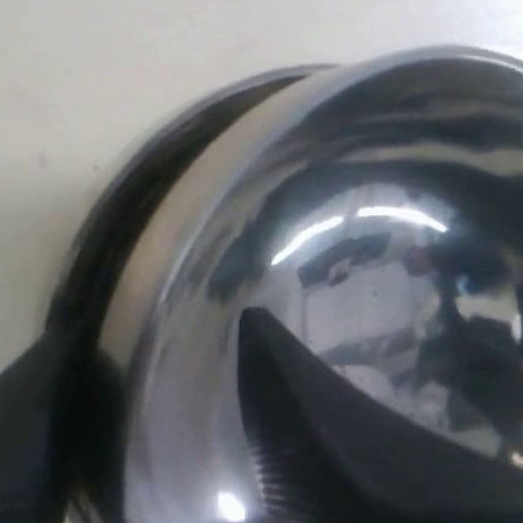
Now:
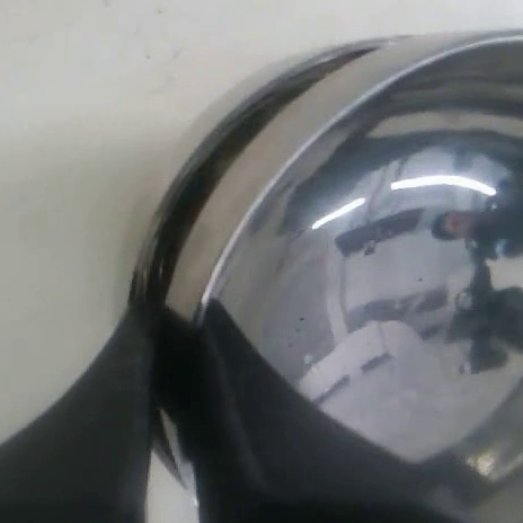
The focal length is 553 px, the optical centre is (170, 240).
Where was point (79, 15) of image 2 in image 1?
[26, 161]
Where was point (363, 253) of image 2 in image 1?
moved
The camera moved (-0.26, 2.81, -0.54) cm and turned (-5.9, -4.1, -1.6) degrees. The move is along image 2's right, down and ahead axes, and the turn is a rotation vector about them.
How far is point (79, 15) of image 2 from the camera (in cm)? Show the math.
Match in image 1: (26, 161)
Lens distortion: small
Corrected for the turn = (26, 161) rotated by (5.9, 4.1, 1.6) degrees = (68, 100)
Disparity in y = 100 - 15 = 85 px
Pixels from centre = 100 - 240 = -140 px
Depth = (focal length * move down - pixels from centre * move ahead) / disparity = (553 * 2.81 - (-140) * (-0.54)) / 85 = (1553.93 - 75.6) / 85 = 1478.33 / 85 = 17.4 cm
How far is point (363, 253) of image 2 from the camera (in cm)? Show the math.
Match in image 1: it moved, so can't triangulate
Depth: about 16.7 cm
